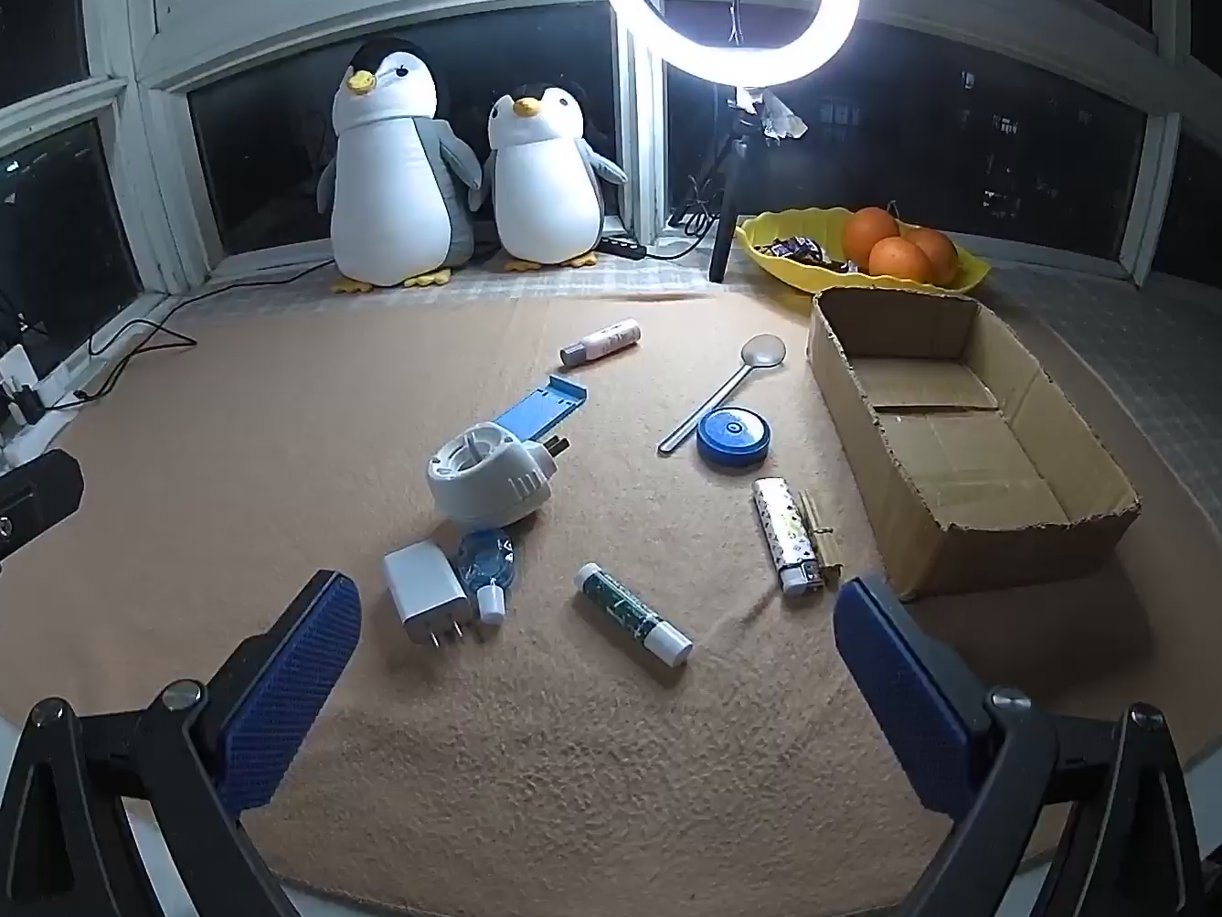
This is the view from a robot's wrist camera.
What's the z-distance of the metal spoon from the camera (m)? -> It's about 0.449m away.
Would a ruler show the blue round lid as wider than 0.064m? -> Nope
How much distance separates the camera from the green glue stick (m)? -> Estimated at 0.249m.
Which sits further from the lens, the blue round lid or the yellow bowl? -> The yellow bowl, it's more distant.
